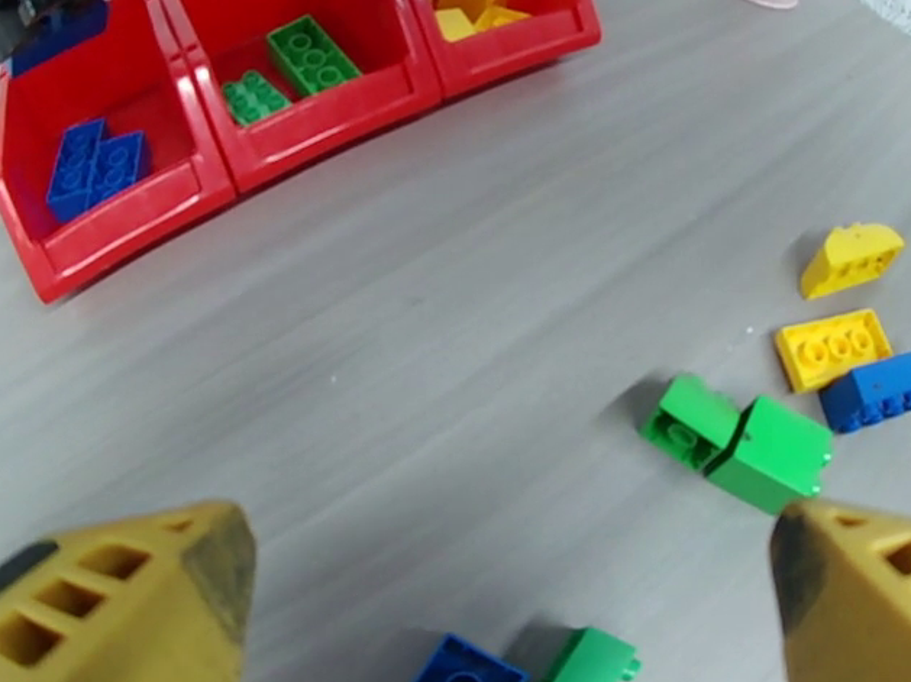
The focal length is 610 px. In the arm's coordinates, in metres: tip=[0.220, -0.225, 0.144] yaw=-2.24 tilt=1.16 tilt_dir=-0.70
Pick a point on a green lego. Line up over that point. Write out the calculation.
Green lego: at (591, 669)
Spot straight below the gripper: (477, 615)
Gap right in the image ≈ 0.036 m
Gap up in the image ≈ -0.023 m
Image right, in the arm's axes = (cos(yaw), sin(yaw)) = (cos(-2.24), sin(-2.24)) = (-0.620, -0.784)
Image up, in the arm's axes = (-sin(yaw), cos(yaw)) = (0.784, -0.620)
Move = gap right * image right + gap up * image up = 0.036 * (-0.620, -0.784) + (-0.023) * (0.784, -0.620) = (-0.040, -0.014) m
Target = tip + move = (0.220, -0.225) + (-0.040, -0.014) = (0.180, -0.239) m
Distance to move = sqrt((-0.040)^2 + (-0.014)^2) = 0.042 m
Lined up to begin with (within 0.02 m)? 0.042 >= 0.02, so no
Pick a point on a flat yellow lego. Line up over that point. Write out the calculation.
Flat yellow lego: at (833, 346)
Spot straight below the gripper: (477, 615)
Gap right in the image ≈ 0.175 m
Gap up in the image ≈ 0.113 m
Image right, in the arm's axes = (cos(yaw), sin(yaw)) = (cos(-2.24), sin(-2.24)) = (-0.620, -0.784)
Image up, in the arm's axes = (-sin(yaw), cos(yaw)) = (0.784, -0.620)
Move = gap right * image right + gap up * image up = 0.175 * (-0.620, -0.784) + 0.113 * (0.784, -0.620) = (-0.020, -0.207) m
Target = tip + move = (0.220, -0.225) + (-0.020, -0.207) = (0.200, -0.432) m
Distance to move = sqrt((-0.020)^2 + (-0.207)^2) = 0.208 m
Lined up to begin with (within 0.02 m)? 0.208 >= 0.02, so no
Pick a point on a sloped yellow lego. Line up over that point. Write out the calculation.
Sloped yellow lego: at (852, 259)
Spot straight below the gripper: (477, 615)
Gap right in the image ≈ 0.187 m
Gap up in the image ≈ 0.150 m
Image right, in the arm's axes = (cos(yaw), sin(yaw)) = (cos(-2.24), sin(-2.24)) = (-0.620, -0.784)
Image up, in the arm's axes = (-sin(yaw), cos(yaw)) = (0.784, -0.620)
Move = gap right * image right + gap up * image up = 0.187 * (-0.620, -0.784) + 0.150 * (0.784, -0.620) = (0.002, -0.240) m
Target = tip + move = (0.220, -0.225) + (0.002, -0.240) = (0.222, -0.465) m
Distance to move = sqrt(0.002^2 + (-0.240)^2) = 0.240 m
Lined up to begin with (within 0.02 m)? 0.240 >= 0.02, so no
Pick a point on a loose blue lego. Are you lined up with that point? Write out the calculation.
Loose blue lego: at (462, 681)
Spot straight below the gripper: (477, 615)
Gap right in the image ≈ -0.007 m
Gap up in the image ≈ -0.027 m
Image right, in the arm's axes = (cos(yaw), sin(yaw)) = (cos(-2.24), sin(-2.24)) = (-0.620, -0.784)
Image up, in the arm's axes = (-sin(yaw), cos(yaw)) = (0.784, -0.620)
Move = gap right * image right + gap up * image up = -0.007 * (-0.620, -0.784) + (-0.027) * (0.784, -0.620) = (-0.017, 0.022) m
Target = tip + move = (0.220, -0.225) + (-0.017, 0.022) = (0.203, -0.203) m
Distance to move = sqrt((-0.017)^2 + 0.022^2) = 0.028 m
Lined up (within 0.02 m)? 0.028 >= 0.02, so no
